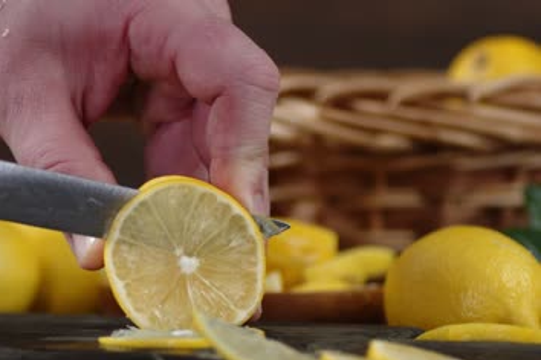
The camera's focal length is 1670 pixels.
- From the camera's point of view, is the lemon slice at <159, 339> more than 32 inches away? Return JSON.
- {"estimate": false}
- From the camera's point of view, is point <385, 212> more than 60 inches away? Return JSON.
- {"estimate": false}
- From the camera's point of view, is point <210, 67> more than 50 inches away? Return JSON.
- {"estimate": false}
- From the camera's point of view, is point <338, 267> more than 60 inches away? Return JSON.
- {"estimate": false}
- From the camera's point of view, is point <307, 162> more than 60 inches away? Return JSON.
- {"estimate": false}
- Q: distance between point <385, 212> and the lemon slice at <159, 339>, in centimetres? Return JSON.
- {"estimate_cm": 36}
